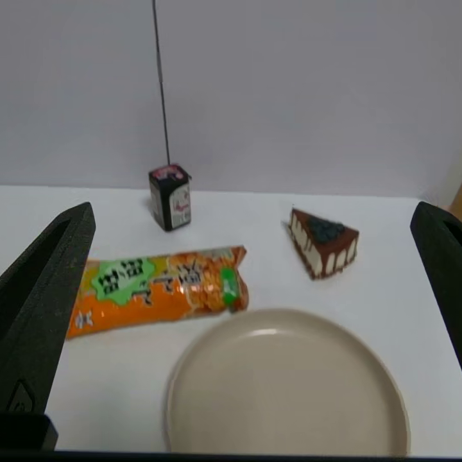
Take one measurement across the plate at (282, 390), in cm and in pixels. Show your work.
Real size ≈ 20.5 cm
Opposite edges: (170, 380), (394, 383)
Size in pixels = √((394 - 170)² + (383 - 380)²) = 224 px
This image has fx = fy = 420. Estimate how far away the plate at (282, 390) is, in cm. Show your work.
Distance from the camera = focal length · real size / size in pixels = 420 · 20.5 / 224 = 38.4 cm
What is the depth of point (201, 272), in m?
0.452
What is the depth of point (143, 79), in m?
0.529
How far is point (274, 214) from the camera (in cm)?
60.5
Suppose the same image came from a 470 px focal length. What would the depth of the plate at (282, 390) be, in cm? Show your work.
Distance from the camera = focal length · real size / size in pixels = 470 · 20.5 / 224 = 43.0 cm
